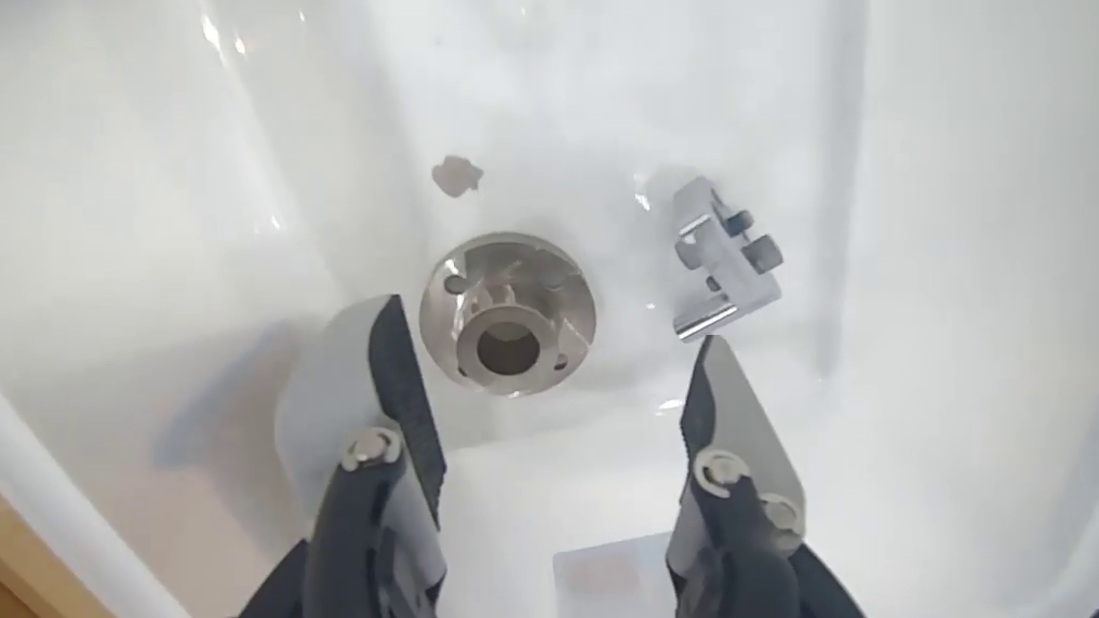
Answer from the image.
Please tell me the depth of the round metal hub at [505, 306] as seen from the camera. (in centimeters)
Around 13.9 centimeters.
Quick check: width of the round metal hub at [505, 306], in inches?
Around 1.9 inches.
